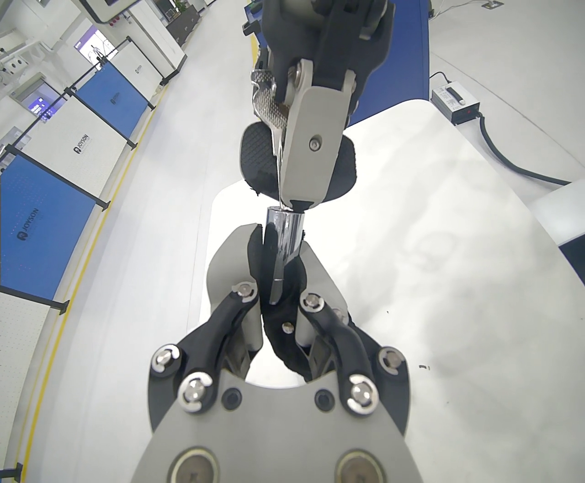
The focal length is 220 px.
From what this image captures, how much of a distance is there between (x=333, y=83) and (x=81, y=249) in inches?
139.10

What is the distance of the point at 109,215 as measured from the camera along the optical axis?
2.786m

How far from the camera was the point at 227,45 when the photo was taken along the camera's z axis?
13.281 ft

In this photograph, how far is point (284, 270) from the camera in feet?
0.360

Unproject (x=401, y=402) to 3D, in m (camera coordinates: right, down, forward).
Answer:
(0.036, 0.047, 0.063)

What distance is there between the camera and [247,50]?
3284mm

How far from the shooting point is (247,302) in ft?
0.268

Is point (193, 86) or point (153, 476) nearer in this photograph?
point (153, 476)

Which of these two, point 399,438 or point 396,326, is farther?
point 396,326

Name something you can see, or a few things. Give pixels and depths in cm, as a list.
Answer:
- table (458, 274): 29.5 cm
- lock (286, 223): 10.8 cm

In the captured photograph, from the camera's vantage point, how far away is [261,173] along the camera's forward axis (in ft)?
0.358

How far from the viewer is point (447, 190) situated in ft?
1.165

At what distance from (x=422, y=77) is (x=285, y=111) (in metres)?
1.257

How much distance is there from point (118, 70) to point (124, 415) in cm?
540.1

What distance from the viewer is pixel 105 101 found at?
3.384 metres

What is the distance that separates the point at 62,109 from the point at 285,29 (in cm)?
441.0

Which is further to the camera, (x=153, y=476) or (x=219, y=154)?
(x=219, y=154)

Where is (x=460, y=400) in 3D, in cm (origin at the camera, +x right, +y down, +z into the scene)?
(20.9, 17.9, 23.5)
